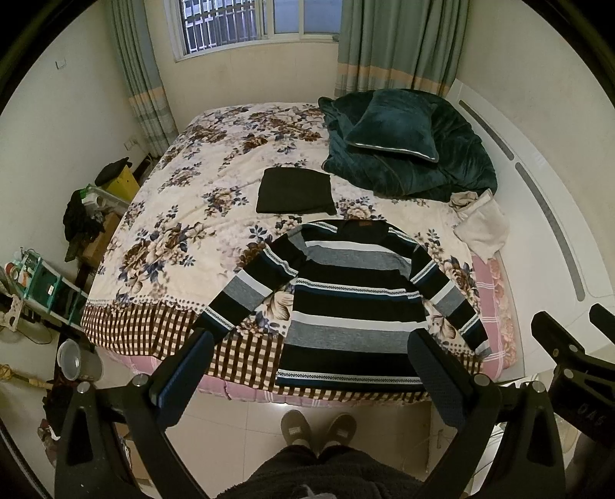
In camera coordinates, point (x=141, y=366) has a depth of 23.3 inches.
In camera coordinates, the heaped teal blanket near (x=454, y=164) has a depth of 33.1 inches.
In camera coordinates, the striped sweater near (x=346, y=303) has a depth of 27.6 inches.
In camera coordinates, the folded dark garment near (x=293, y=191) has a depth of 36.4 inches.
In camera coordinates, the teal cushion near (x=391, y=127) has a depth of 33.6 inches.
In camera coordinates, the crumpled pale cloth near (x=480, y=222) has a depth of 31.4 inches.
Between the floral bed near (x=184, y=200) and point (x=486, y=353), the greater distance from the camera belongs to the floral bed near (x=184, y=200).
